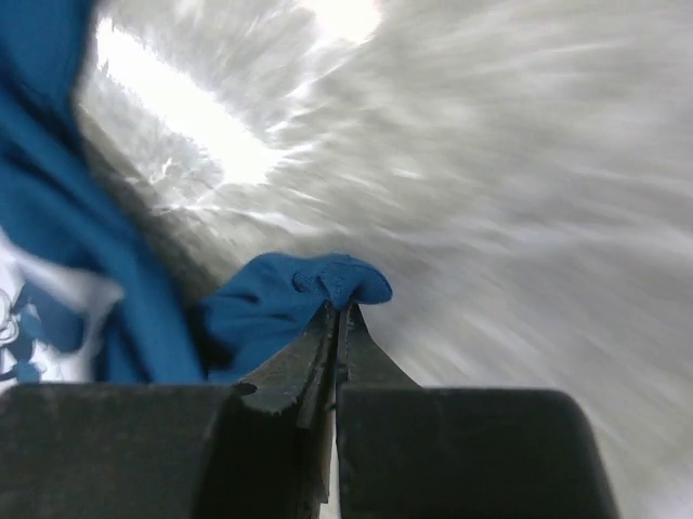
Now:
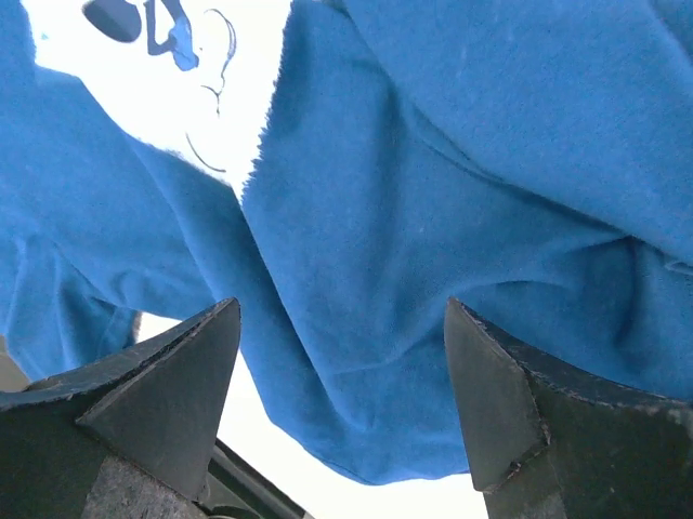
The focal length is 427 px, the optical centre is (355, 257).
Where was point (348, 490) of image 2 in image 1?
out of view
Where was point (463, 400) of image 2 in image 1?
on the gripper
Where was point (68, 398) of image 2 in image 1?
on the gripper
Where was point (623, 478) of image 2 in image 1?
on the gripper
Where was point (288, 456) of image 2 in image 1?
out of view
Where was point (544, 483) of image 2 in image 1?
on the gripper
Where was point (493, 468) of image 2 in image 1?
on the gripper
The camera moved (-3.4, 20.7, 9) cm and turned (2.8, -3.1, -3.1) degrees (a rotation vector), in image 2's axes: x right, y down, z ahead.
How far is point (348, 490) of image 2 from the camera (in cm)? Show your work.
Same point in image 1: out of view, so can't triangulate
Depth by eye ≈ 27.8 cm
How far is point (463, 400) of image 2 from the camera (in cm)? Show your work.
Same point in image 1: it moves with the camera, so can't triangulate
Depth by eye ≈ 12.1 cm
